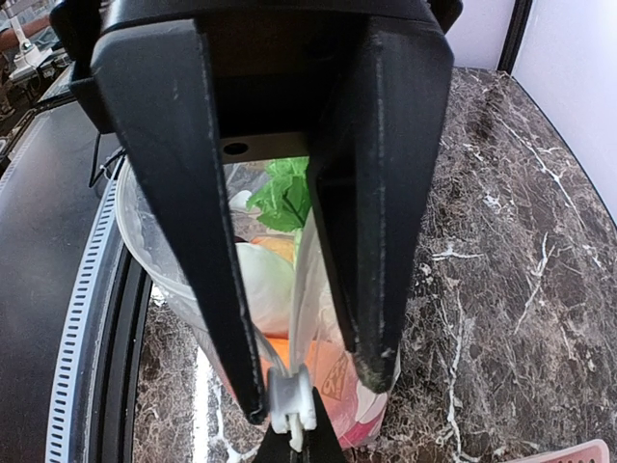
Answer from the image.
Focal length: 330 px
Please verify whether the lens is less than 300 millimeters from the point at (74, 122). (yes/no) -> No
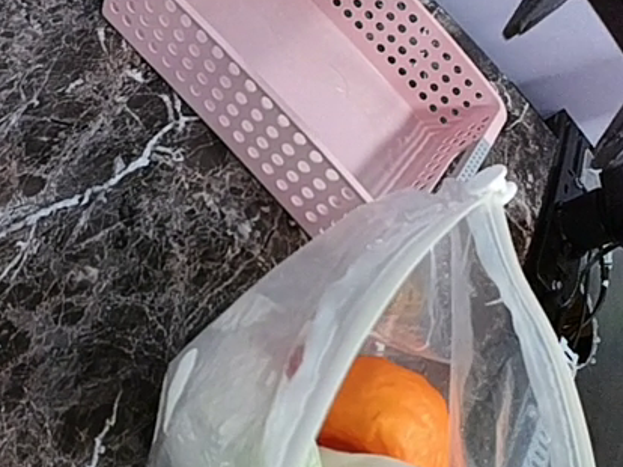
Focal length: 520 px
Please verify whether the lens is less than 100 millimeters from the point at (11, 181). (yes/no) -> No
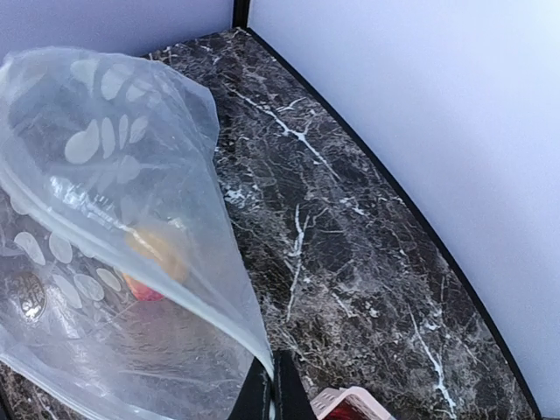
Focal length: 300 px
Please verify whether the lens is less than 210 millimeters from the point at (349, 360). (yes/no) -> No
